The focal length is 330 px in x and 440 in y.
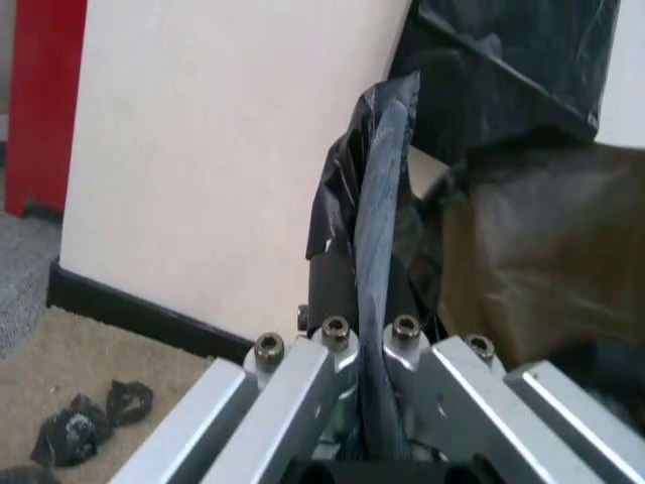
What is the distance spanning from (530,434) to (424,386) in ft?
0.091

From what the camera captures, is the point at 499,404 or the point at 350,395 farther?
the point at 350,395

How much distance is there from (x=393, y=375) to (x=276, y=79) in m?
0.431

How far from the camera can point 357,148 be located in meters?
0.141

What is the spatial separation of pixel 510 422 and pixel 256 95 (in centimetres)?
46.7

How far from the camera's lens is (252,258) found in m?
0.553

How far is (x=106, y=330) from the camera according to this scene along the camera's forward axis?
54.7 cm

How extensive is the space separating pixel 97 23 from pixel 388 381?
1.708ft

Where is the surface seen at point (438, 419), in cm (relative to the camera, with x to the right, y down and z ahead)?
(3.0, 3.3, 8.3)

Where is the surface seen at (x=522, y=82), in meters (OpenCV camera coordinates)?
(0.281, -0.169, 0.452)

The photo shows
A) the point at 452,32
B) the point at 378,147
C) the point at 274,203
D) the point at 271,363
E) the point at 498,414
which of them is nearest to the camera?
the point at 498,414

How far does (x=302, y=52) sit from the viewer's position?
456 millimetres

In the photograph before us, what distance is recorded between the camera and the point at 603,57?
45.5 centimetres

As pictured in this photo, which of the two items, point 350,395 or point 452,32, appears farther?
point 452,32

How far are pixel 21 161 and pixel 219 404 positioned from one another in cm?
79.0

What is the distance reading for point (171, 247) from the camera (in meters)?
0.535

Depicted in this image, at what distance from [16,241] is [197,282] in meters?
0.366

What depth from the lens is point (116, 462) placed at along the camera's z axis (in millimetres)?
416

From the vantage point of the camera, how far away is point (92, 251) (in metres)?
0.526

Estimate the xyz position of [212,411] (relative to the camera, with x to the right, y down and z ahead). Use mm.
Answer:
(-23, 26, 69)

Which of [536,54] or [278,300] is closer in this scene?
[536,54]

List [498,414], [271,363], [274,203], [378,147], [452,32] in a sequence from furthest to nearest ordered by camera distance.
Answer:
[274,203] > [452,32] > [378,147] > [271,363] > [498,414]

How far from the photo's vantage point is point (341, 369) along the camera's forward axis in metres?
0.091
